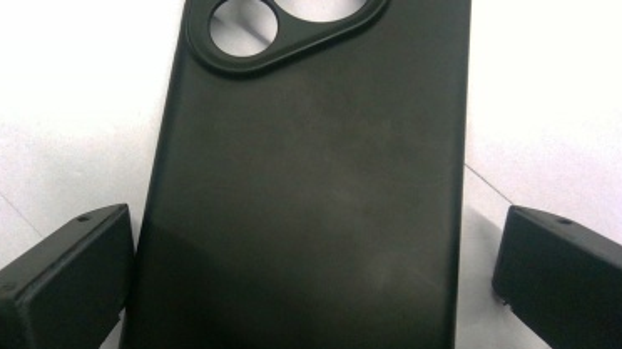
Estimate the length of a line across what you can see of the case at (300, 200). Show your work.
Physical size ≈ 7.1 cm
Edge pixels: (148, 193), (461, 208)
Apparent size = √((461 - 148)² + (208 - 193)²) = 313 px
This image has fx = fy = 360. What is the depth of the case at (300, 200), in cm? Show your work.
Depth = focal length · physical size / apparent size = 360 · 7.1 / 313 = 8.2 cm
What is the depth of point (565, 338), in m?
0.067
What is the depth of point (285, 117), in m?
0.083
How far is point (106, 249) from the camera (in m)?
0.072
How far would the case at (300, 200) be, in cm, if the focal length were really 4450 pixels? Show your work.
Depth = focal length · physical size / apparent size = 4450 · 7.1 / 313 = 100.9 cm
